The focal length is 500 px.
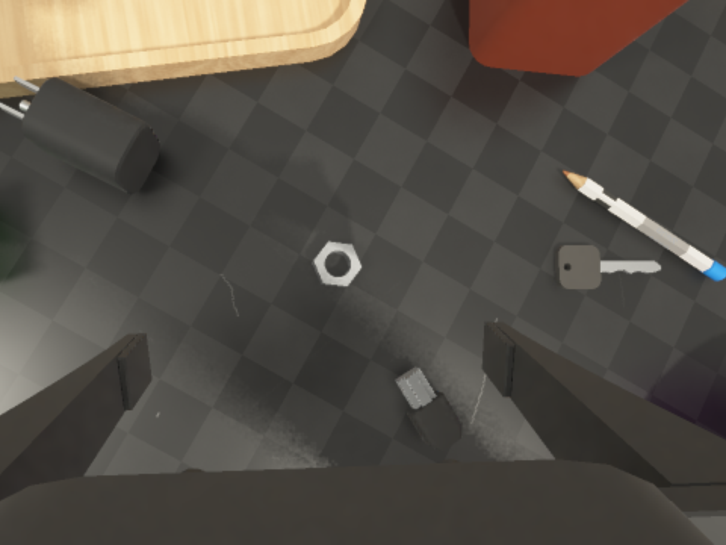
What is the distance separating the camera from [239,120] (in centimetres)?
23.4

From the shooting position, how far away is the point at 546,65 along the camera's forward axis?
0.853 feet

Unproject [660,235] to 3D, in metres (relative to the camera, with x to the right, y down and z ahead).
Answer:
(0.148, -0.019, 0.264)

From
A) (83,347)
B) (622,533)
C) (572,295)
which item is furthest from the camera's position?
(572,295)

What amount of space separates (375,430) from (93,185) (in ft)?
0.57

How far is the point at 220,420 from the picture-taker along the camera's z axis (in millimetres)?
222

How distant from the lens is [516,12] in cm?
22.1

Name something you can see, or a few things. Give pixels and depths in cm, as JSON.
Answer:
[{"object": "plug", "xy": [430, 411], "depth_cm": 22.8}, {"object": "key", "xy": [590, 267], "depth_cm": 26.0}, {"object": "charger", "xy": [88, 133], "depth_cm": 18.6}, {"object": "pencil", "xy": [648, 227], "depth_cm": 26.3}, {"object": "nut", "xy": [351, 264], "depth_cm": 22.9}]

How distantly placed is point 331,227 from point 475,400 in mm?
108

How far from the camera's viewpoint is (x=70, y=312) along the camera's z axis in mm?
213

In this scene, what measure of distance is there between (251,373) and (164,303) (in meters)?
0.05

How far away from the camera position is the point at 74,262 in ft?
0.70

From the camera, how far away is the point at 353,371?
0.773 ft

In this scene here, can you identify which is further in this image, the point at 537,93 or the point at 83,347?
the point at 537,93

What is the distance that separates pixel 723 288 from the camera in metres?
0.28

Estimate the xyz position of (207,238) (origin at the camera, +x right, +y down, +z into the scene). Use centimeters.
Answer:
(-7.3, -1.6, 22.7)

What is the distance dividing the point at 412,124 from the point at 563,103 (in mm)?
82
